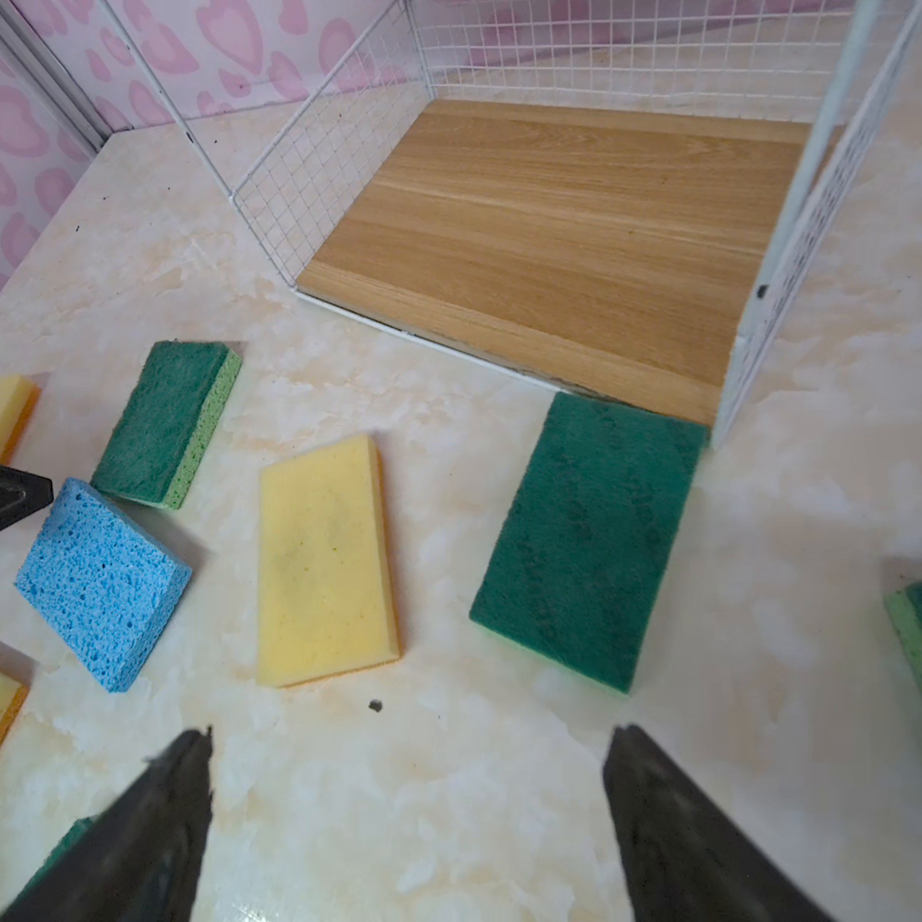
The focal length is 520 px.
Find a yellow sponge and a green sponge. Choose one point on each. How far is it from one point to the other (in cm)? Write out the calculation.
Yellow sponge: pixel (326, 619), depth: about 25.1 cm
Green sponge: pixel (167, 424), depth: about 35.3 cm
Gap in the image plane: about 15.7 cm
Depth gap = 35.3 - 25.1 = 10.2 cm
Straight-line distance = sqrt(gap in the image plane^2 + depth gap^2) = sqrt(15.7^2 + 10.2^2) = 18.7 cm
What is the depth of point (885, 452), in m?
0.22
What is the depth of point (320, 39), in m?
0.50
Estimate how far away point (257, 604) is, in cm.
29.3
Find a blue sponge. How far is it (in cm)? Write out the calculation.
Location: (100, 578)
Edge pixels: (57, 633), (141, 529)
Size in pixels = sqrt((141 - 57)^2 + (633 - 529)^2) = 134 px
Actual size: about 7.8 cm
Distance = focal length * actual size / size in pixels = 520 * 7.8 / 134 = 30.3 cm
